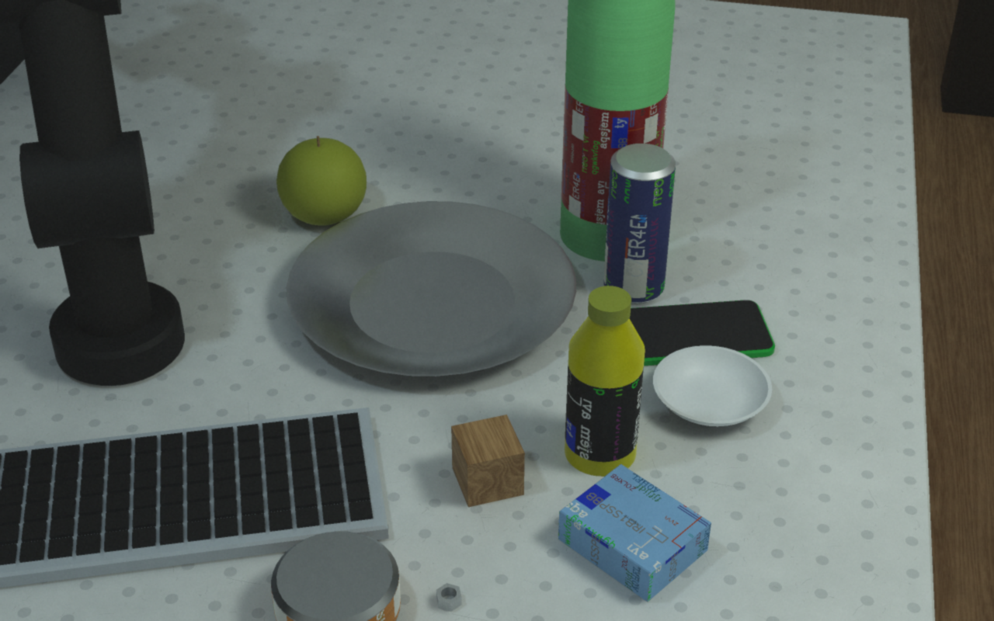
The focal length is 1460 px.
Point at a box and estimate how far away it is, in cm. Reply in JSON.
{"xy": [634, 532], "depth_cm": 100.4}
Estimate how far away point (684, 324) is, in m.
1.218
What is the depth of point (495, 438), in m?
1.059
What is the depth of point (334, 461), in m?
1.077
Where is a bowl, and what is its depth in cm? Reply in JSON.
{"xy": [712, 385], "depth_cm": 116.4}
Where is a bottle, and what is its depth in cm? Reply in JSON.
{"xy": [604, 386], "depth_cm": 103.3}
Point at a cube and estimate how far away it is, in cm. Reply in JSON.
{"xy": [488, 460], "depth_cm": 104.0}
